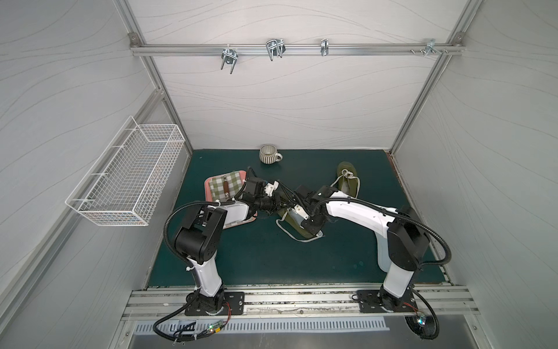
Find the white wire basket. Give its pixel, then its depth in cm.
(147, 155), 77.5 cm
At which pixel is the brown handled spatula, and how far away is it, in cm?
(225, 184), 106.2 cm
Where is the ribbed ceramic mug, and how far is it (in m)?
(268, 154), 1.134 m
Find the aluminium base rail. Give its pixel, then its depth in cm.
(261, 302), 76.5 cm
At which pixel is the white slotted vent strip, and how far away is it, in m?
(382, 325), 0.717 m
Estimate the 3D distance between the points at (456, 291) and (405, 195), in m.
0.43
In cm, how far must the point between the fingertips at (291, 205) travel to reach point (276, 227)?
12.5
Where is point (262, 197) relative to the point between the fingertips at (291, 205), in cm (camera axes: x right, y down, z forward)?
-11.6, -4.2, -6.8
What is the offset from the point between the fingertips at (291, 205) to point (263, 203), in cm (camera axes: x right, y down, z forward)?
-11.2, -2.1, -8.3
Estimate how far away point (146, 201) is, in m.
0.60
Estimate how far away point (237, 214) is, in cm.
65.8
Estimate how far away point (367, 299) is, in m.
0.76
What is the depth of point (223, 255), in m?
0.88
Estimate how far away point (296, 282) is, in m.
0.81
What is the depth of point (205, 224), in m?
0.55
